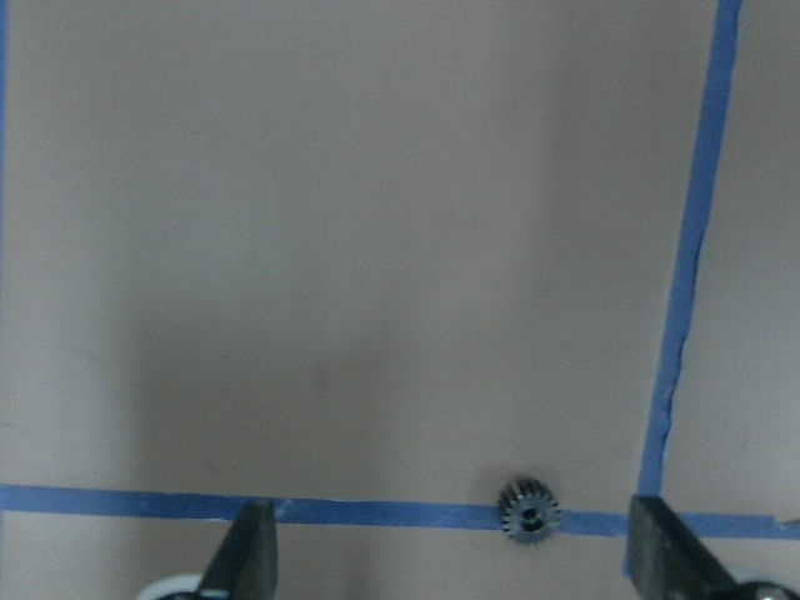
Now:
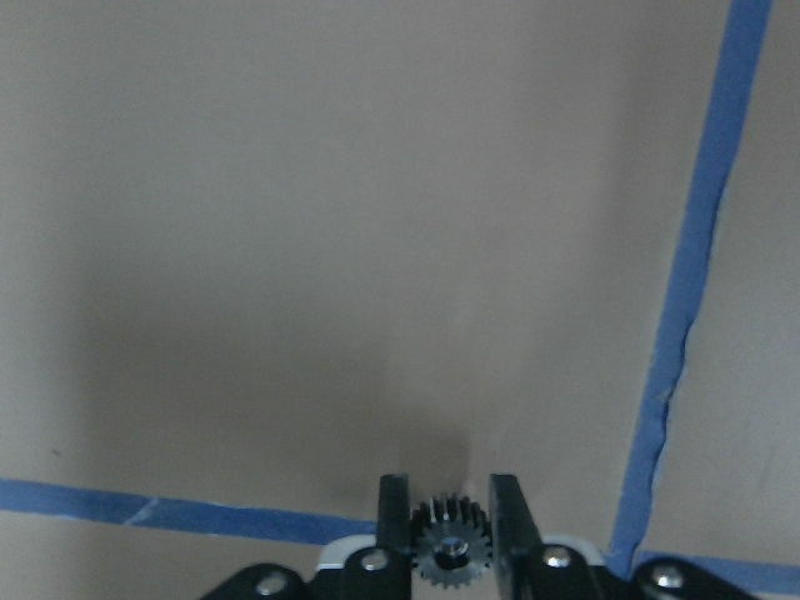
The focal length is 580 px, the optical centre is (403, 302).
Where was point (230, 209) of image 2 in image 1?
[347, 274]
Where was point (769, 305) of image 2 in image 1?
[738, 322]
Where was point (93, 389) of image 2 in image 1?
[241, 417]
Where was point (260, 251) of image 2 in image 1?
[370, 305]
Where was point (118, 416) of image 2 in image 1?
[260, 437]
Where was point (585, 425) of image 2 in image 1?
[612, 419]
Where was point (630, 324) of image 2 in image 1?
[641, 342]
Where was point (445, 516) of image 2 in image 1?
[528, 495]
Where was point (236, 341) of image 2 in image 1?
[352, 373]
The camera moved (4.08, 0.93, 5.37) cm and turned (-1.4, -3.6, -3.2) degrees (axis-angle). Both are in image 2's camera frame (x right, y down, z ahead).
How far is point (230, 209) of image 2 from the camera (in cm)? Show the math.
Same point in image 1: (347, 274)
Lens distortion: small
Without the rotation = (347, 274) rotated by (1.4, 3.6, 3.2) degrees = (386, 258)
Parallax in x = 386 - 230 = 156 px
Pixels from centre = 386 - 403 = -17 px
Depth = (focal length * move right - pixels from centre * move ahead) / parallax = (580 * 4.08 - (-17) * 5.37) / 156 = (2366.4 - (-91.29)) / 156 = 2457.69 / 156 = 15.8 cm
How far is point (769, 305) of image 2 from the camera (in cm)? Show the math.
Same point in image 1: (738, 322)
Lens distortion: small
Without the rotation = (738, 322) rotated by (1.4, 3.6, 3.2) degrees = (787, 329)
Parallax in y = 329 - 305 = 24 px
Pixels from centre = 329 - 302 = 27 px
Depth = (focal length * move down - pixels from centre * move ahead) / parallax = (580 * 0.93 - 27 * 5.37) / 24 = (539.4 - 144.99) / 24 = 394.41 / 24 = 16.4 cm
